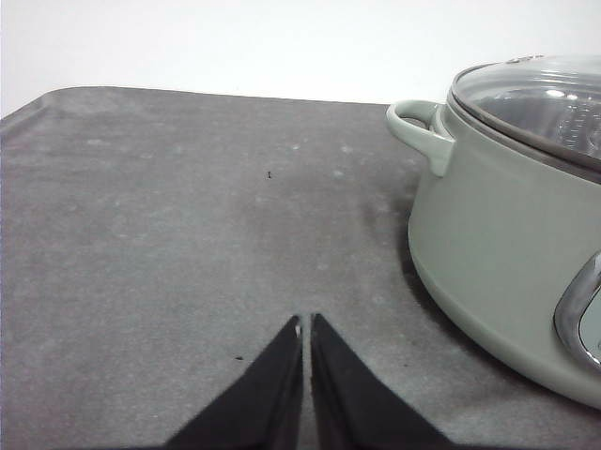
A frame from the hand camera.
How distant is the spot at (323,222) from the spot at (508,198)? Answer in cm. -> About 20.2 cm.
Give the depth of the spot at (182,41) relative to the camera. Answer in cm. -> About 66.3 cm.
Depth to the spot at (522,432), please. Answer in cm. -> About 22.9 cm.
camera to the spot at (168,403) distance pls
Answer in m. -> About 0.231 m.
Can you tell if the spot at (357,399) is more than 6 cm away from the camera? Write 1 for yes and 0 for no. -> 1
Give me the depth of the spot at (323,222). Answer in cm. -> About 39.6 cm.
